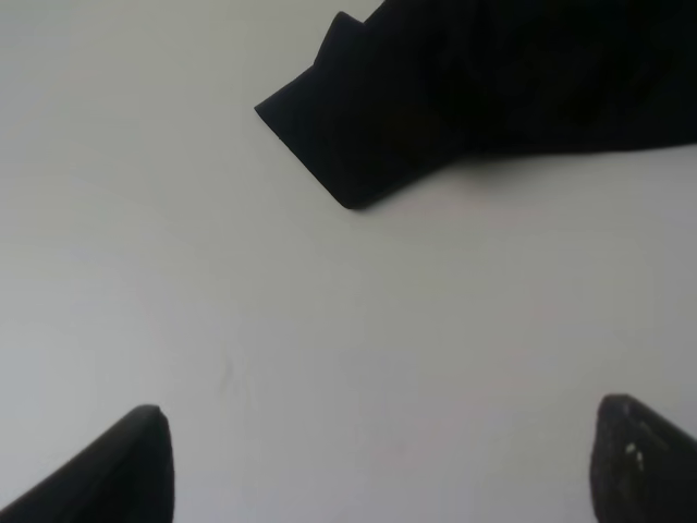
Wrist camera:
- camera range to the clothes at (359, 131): 41.5cm
